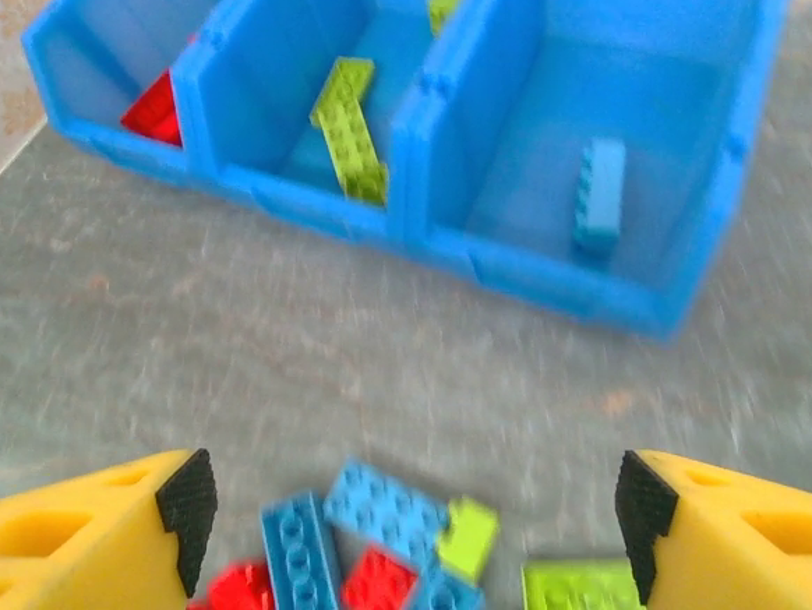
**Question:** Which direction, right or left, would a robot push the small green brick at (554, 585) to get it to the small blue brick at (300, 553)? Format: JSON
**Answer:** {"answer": "left"}

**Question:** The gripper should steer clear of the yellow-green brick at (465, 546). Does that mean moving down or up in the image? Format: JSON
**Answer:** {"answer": "up"}

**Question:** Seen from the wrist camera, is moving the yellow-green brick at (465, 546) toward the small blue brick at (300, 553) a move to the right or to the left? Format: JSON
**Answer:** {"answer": "left"}

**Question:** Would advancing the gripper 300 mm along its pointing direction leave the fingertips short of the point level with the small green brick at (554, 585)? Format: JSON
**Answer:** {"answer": false}

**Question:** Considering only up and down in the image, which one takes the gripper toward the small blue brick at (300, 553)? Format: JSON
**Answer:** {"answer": "down"}

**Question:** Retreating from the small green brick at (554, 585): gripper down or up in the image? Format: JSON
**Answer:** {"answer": "up"}

